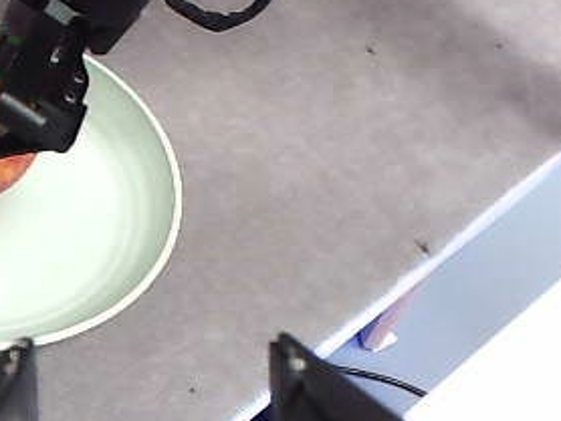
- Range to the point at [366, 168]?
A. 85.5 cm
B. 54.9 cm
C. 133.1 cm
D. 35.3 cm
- B. 54.9 cm
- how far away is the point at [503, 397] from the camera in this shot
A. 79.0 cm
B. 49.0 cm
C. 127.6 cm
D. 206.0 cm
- B. 49.0 cm
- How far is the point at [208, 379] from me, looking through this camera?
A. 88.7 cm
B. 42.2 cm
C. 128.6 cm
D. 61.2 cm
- B. 42.2 cm
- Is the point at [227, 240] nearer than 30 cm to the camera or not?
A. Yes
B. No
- B. No
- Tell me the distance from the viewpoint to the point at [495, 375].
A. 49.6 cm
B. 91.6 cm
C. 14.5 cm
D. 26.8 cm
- A. 49.6 cm
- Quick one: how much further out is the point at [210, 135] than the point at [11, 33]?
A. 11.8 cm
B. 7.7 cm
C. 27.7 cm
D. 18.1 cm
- D. 18.1 cm
